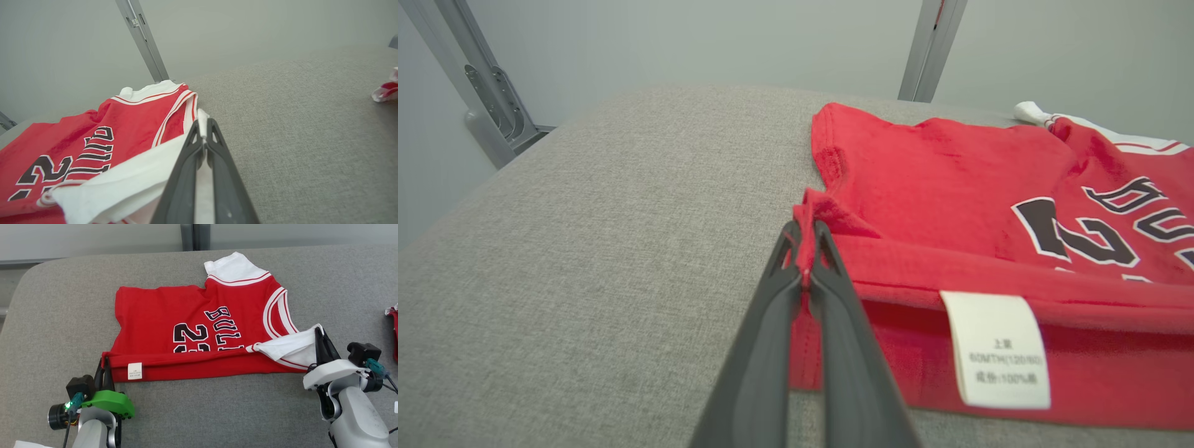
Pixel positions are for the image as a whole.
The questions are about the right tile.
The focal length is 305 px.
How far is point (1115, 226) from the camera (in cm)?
19.0
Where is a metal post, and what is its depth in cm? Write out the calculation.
Location: (933, 49)
Opposite edges: (912, 42), (948, 54)
Span in the image = √((948 - 912)² + (54 - 42)²) = 38 px
Actual span ≈ 7.3 cm
Distance = focal length × actual span / span in the image = 305 × 7.3 / 38 = 58.6 cm
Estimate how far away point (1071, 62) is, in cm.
55.1
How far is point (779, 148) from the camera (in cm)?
25.2
